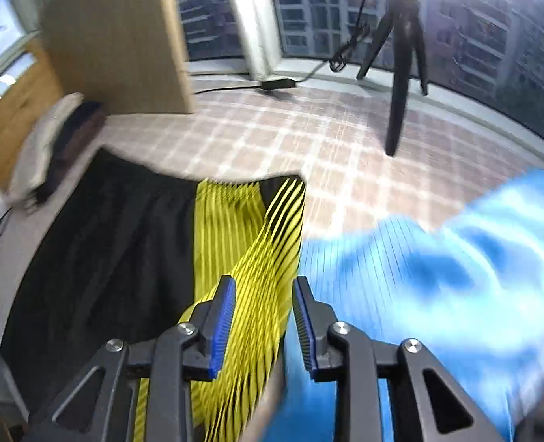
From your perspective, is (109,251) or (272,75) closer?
(109,251)

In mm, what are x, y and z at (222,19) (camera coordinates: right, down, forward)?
(-86, -370, 328)

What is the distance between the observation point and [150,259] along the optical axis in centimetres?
24.2

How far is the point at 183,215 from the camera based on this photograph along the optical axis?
0.866 feet

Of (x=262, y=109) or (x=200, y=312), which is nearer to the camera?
(x=200, y=312)

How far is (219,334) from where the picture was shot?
0.079 meters

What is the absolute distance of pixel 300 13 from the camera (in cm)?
28.0

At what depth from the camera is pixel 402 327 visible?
12.2cm

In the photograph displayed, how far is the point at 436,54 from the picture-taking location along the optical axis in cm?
23.8

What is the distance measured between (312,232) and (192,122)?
0.273 meters

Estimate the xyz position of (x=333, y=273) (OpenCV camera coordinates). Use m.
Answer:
(0.046, 0.039, 0.173)

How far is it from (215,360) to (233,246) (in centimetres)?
16.8

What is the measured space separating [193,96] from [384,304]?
0.405 m

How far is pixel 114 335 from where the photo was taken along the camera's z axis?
8.00 inches

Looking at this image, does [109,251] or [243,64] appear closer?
[109,251]

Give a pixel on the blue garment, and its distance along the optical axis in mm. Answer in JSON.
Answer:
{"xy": [440, 272], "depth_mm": 129}

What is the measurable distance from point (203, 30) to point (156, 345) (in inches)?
20.68

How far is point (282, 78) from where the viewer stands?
341 millimetres
